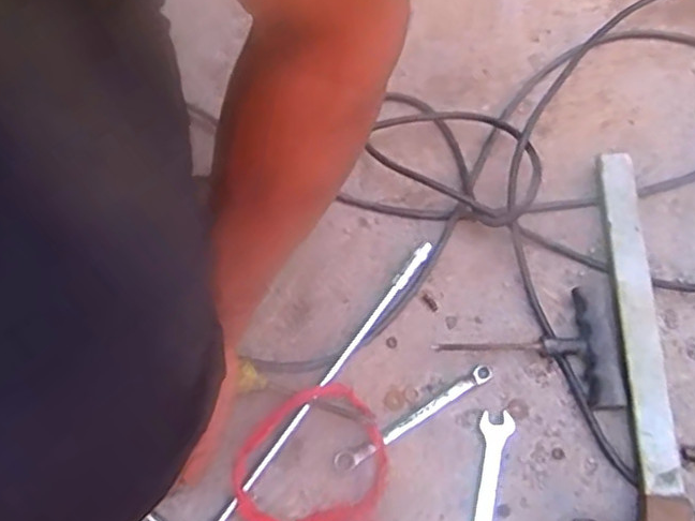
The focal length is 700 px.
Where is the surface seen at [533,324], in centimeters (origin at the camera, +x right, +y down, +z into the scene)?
(15.0, 5.1, 56.5)

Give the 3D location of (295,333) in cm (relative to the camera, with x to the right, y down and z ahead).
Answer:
(-4.2, 5.9, 56.3)

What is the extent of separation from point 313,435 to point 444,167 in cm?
26.9

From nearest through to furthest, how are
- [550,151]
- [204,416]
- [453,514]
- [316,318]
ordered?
[204,416] → [453,514] → [316,318] → [550,151]

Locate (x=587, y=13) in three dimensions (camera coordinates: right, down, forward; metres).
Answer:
(0.245, -0.253, 0.711)

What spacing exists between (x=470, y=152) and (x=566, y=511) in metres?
0.319

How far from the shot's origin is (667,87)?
67.2 cm

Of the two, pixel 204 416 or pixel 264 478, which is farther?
pixel 264 478

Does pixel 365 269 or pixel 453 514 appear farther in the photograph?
pixel 365 269

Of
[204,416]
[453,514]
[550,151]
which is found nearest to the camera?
[204,416]

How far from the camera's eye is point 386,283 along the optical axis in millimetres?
582

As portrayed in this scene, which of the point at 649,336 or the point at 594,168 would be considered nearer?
the point at 649,336

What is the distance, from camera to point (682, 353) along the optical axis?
1.820ft

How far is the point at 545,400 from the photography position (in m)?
0.535

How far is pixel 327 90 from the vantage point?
0.340 m

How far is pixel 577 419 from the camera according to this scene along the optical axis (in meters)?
0.528

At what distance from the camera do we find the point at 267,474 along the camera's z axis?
1.673ft

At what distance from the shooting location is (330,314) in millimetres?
571

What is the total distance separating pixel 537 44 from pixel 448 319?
0.313 m

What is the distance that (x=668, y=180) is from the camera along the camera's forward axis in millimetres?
620

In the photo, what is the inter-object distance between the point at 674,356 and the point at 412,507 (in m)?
0.241

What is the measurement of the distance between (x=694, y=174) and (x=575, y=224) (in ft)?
0.412

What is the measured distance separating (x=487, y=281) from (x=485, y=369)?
0.254 ft
